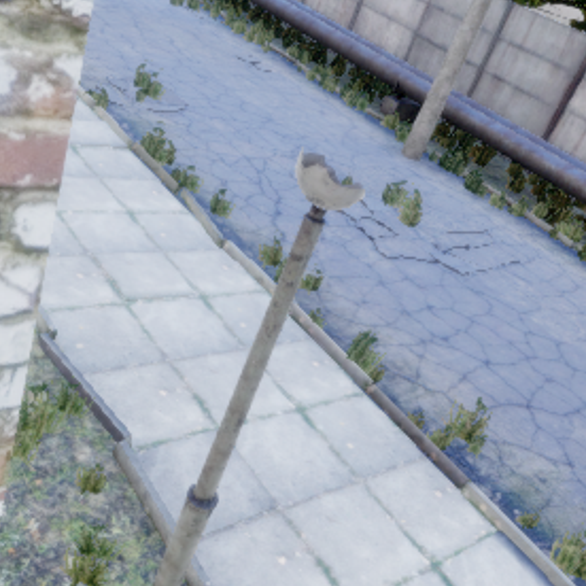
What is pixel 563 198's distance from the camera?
57.0 feet

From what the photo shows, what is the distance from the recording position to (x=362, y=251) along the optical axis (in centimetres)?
1089

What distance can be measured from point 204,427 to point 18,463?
169cm

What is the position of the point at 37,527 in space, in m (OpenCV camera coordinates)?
(-1.82, 1.68, 4.71)

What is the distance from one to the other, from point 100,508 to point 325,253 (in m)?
6.07

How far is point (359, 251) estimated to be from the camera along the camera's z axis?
10856mm

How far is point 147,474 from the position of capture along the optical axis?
546cm

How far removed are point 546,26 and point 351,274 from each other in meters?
12.7

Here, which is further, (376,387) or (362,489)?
(376,387)

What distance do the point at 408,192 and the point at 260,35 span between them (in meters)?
10.9

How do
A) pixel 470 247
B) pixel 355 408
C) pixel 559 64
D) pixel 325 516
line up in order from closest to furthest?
pixel 325 516 < pixel 355 408 < pixel 470 247 < pixel 559 64

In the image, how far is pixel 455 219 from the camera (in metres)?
13.7

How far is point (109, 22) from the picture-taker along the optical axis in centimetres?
1773

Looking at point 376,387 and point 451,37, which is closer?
point 376,387

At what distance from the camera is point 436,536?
6.05 meters

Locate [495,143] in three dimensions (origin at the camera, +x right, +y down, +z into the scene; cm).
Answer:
(497, -364, 1705)

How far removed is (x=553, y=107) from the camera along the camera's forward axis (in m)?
19.0

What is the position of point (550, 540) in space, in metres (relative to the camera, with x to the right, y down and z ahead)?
(2.50, 2.41, 6.55)

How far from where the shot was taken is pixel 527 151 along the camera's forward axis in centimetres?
1644

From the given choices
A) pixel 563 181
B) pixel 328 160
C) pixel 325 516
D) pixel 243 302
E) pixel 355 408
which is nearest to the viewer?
pixel 325 516

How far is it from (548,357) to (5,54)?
940 cm

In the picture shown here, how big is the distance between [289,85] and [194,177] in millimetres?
9198

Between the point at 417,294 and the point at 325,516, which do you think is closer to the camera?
the point at 325,516
